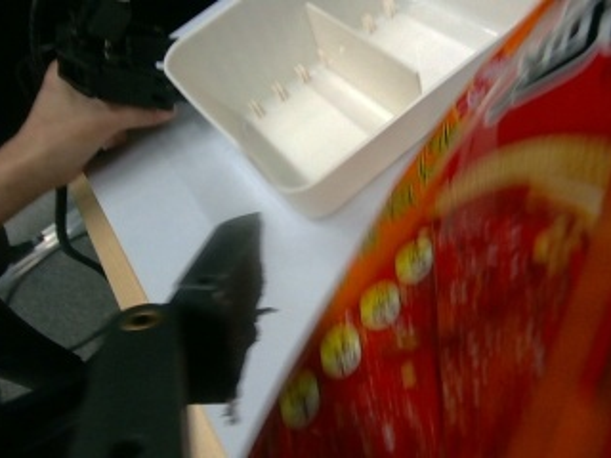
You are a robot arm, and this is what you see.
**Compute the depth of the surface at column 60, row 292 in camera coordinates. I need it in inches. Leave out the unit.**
45.9

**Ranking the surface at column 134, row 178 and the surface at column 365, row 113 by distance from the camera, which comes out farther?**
surface at column 134, row 178

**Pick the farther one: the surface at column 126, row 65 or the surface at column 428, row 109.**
surface at column 126, row 65

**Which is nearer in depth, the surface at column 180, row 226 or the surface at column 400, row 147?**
surface at column 400, row 147

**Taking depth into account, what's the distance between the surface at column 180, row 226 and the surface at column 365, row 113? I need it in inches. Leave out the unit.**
6.8

